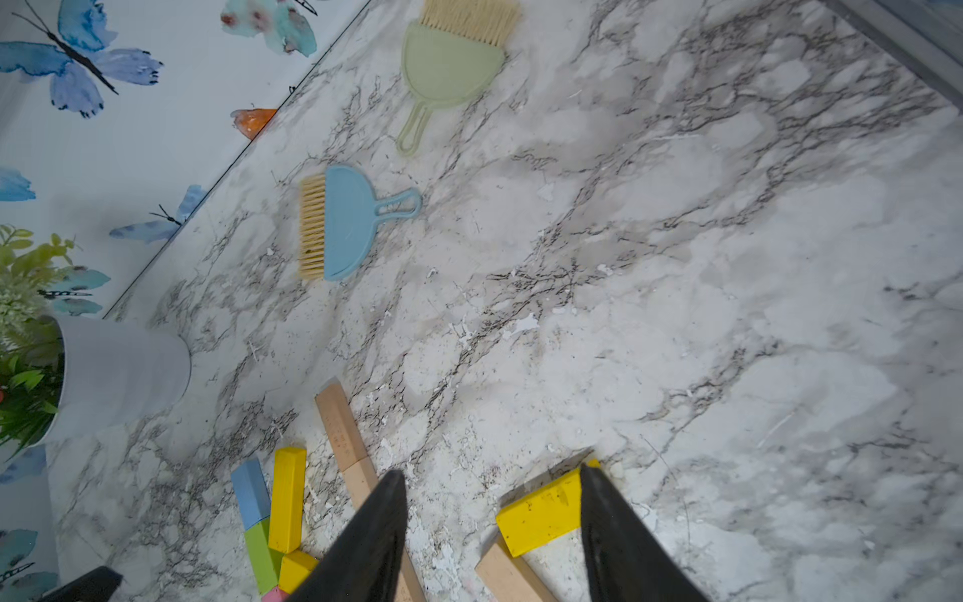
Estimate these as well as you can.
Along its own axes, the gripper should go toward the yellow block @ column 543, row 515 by 4 centimeters to the right and 16 centimeters down.
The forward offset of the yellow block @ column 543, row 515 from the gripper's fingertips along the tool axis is 10 centimeters.
